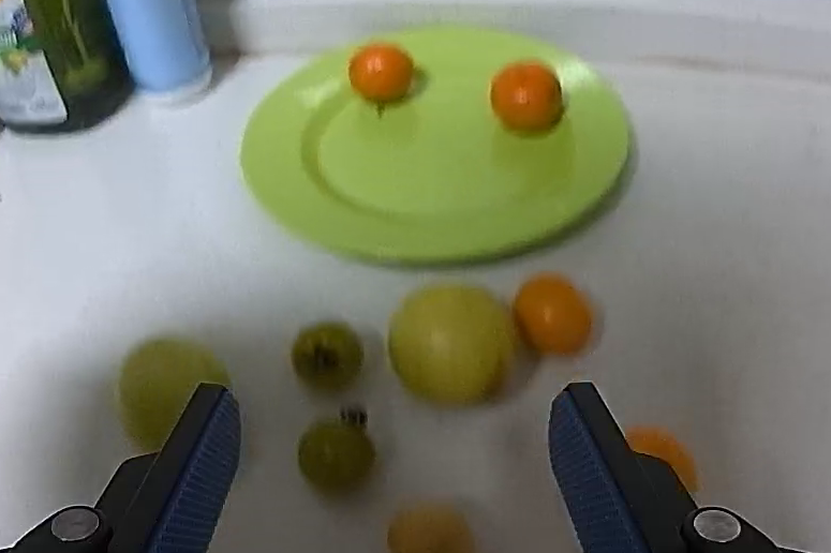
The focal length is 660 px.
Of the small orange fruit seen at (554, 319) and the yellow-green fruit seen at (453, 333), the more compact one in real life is the small orange fruit.
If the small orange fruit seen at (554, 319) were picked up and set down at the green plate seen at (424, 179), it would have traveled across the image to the left.
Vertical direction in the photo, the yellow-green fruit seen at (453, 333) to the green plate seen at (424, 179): up.
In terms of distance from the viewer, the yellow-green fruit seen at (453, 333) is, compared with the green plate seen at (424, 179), closer.
